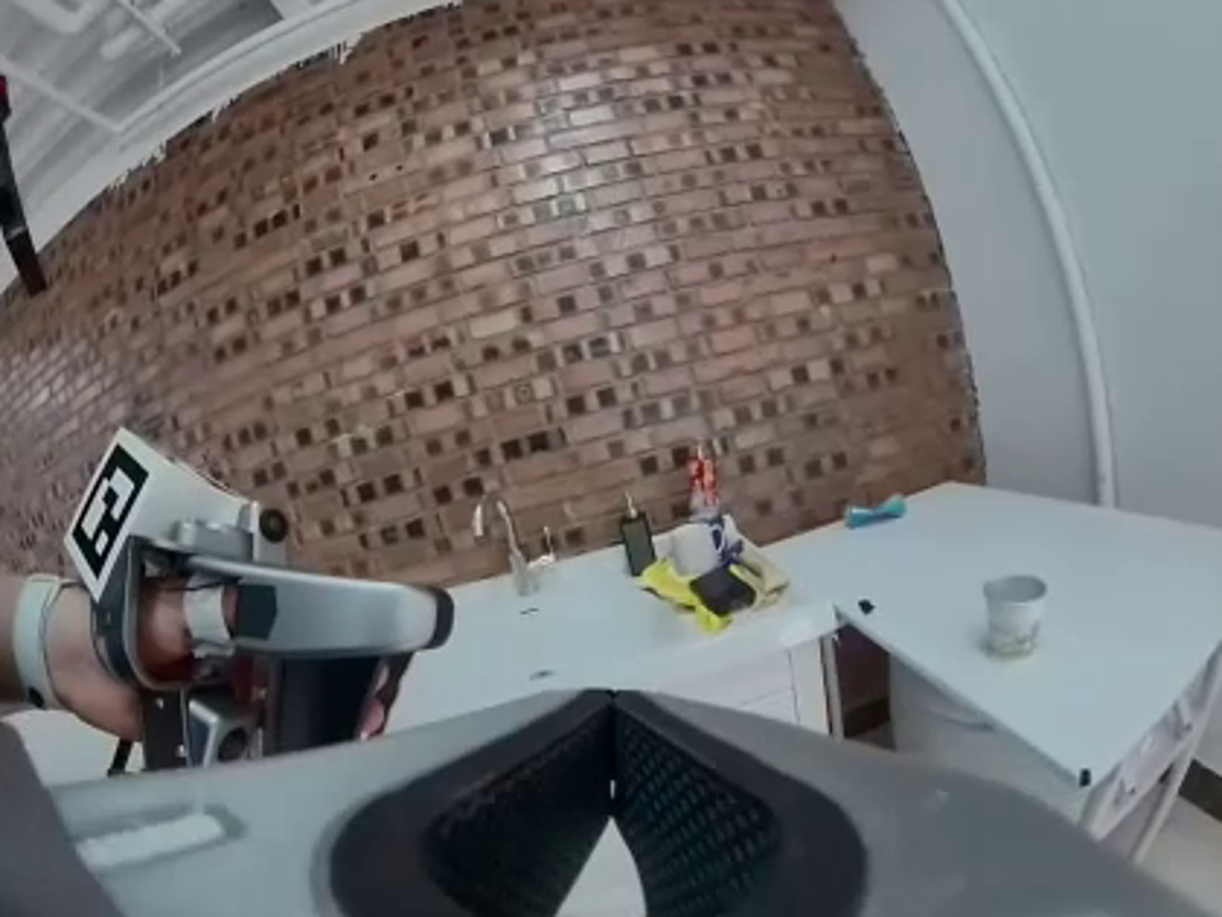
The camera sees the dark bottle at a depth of 95.5 cm.
